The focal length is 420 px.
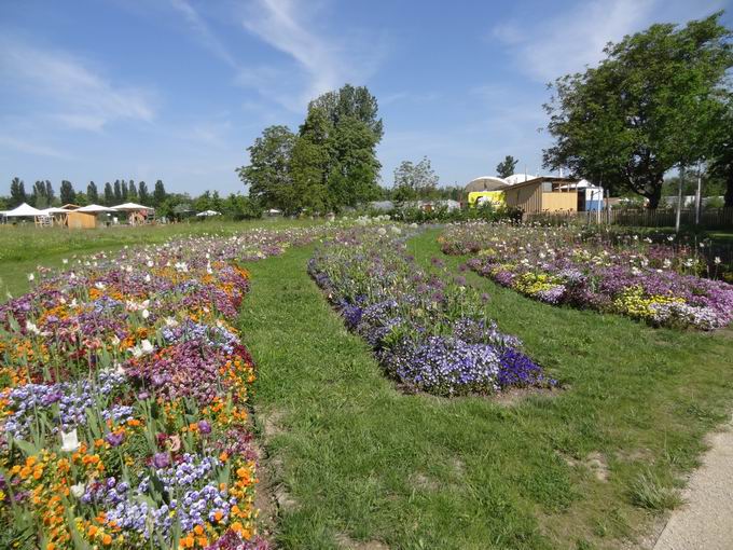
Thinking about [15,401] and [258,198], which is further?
[258,198]

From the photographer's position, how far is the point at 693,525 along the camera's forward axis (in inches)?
100

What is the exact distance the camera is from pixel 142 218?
51250mm

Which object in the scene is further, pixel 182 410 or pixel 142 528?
pixel 182 410

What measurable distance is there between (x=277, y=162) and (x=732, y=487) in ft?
122

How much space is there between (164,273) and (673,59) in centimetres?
2980

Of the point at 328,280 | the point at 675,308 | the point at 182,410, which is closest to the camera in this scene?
the point at 182,410

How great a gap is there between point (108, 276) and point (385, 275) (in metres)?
5.22

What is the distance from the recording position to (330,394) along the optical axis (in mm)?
4203

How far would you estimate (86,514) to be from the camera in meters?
2.27

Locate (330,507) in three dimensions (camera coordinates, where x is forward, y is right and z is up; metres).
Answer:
(2.70, -0.23, -1.51)

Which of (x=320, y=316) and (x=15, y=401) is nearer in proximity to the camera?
(x=15, y=401)

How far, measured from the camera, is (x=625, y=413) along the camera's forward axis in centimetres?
381

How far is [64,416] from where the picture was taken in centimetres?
295

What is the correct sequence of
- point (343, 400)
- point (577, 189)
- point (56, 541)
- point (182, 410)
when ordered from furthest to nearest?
point (577, 189) > point (343, 400) > point (182, 410) > point (56, 541)

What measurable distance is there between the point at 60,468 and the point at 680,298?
25.8 ft

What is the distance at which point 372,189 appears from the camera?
3925cm

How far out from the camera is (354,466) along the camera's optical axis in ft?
10.1

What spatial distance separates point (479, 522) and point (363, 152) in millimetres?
46459

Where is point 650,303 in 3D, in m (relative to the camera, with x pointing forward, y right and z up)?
(6.50, 4.43, -0.45)

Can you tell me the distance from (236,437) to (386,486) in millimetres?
1114

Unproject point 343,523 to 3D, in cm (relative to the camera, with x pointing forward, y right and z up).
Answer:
(258, -14, -154)

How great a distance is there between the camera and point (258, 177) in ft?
122
